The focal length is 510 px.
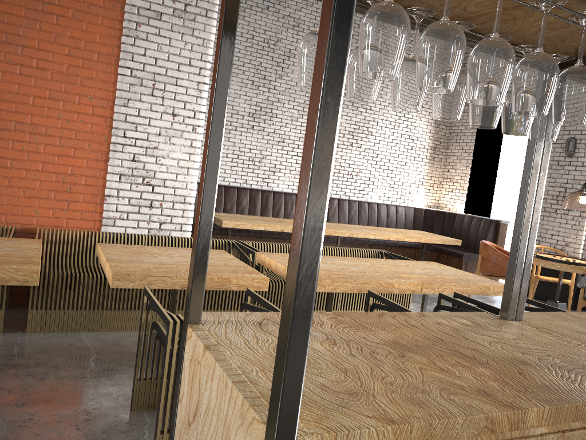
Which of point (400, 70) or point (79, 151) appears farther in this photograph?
point (79, 151)

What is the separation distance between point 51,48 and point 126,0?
783 millimetres

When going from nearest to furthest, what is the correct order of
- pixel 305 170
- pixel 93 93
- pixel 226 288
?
pixel 305 170
pixel 226 288
pixel 93 93

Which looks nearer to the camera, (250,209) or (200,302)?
(200,302)

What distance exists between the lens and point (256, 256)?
4.41 metres

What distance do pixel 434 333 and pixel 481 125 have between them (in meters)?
0.64

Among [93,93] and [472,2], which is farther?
[93,93]

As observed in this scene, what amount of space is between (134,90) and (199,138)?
0.74 metres

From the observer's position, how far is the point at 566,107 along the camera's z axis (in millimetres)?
1248

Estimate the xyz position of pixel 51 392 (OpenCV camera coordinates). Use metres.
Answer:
(-1.43, 1.08, 3.00)

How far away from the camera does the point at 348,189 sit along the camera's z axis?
9916mm

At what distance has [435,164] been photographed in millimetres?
10775

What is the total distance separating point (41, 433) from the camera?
2.57 m

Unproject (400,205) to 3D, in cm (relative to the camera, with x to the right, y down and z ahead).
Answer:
(212, -7, 997)

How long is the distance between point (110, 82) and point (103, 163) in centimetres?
73

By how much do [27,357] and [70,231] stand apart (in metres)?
1.29

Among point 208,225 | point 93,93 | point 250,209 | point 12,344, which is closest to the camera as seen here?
point 208,225

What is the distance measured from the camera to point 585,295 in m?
5.78

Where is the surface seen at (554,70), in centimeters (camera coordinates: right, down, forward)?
(60, -32, 117)

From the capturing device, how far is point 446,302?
22.9 ft

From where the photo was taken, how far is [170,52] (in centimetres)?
472

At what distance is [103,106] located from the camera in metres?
4.56

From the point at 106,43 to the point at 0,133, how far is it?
1.18m
